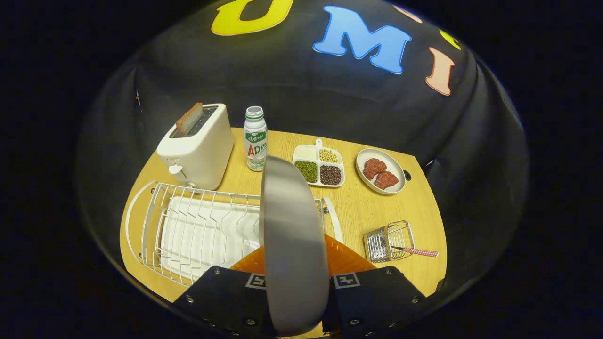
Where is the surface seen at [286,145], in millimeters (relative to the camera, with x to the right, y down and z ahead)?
(-63, -117, 507)

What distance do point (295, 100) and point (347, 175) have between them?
0.348 m

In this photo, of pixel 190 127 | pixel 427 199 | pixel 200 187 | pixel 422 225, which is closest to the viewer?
pixel 190 127

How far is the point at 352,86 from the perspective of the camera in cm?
44.1

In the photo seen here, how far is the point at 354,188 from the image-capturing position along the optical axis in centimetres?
43.7

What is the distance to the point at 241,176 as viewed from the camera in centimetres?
38.9

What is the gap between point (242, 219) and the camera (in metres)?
0.303

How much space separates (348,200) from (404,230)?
0.208m

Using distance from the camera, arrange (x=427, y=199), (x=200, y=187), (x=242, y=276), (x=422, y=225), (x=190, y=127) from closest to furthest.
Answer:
(x=242, y=276), (x=190, y=127), (x=200, y=187), (x=422, y=225), (x=427, y=199)

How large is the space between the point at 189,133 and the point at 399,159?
744 mm

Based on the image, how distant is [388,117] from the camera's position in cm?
54.0

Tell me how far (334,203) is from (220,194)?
0.898 ft

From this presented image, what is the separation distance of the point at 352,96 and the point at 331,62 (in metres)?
0.170

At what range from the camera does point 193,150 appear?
225 mm

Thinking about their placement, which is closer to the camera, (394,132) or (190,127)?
(190,127)

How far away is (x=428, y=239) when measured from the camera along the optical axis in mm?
342

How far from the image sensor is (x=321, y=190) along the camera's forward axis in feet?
1.346

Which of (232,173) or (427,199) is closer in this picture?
(232,173)

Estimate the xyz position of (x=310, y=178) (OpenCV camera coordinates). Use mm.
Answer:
(13, 8, 413)

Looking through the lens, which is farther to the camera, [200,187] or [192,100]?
[192,100]

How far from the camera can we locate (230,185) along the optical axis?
36.3cm

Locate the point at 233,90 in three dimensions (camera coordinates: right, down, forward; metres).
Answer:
(-0.253, -0.345, 0.418)

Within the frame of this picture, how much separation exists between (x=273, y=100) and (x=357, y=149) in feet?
1.241
